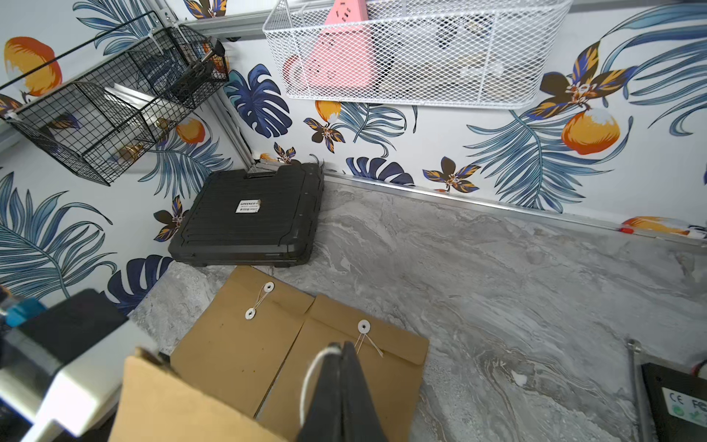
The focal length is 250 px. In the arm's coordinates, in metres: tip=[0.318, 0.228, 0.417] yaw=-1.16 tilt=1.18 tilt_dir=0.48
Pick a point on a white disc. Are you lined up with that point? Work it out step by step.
White disc: at (364, 326)
Spot straight below the gripper: (385, 425)
Offset right in the picture: about -0.026 m
Offset up in the picture: about 0.145 m
Picture right, in the arm's axes = (cos(yaw), sin(yaw)) = (cos(-1.16), sin(-1.16)) = (0.399, -0.917)
Picture up, in the arm's axes = (-sin(yaw), cos(yaw)) = (0.917, 0.399)
Move = offset right * picture right + offset up * picture up = -0.026 * (0.399, -0.917) + 0.145 * (0.917, 0.399) = (0.123, 0.082) m
New position = tip + move = (0.318, 0.228) + (0.123, 0.082) = (0.441, 0.310) m
Distance to move = sqrt(0.123^2 + 0.082^2) = 0.148 m
Lined up (within 0.02 m)? 0.148 >= 0.02, so no
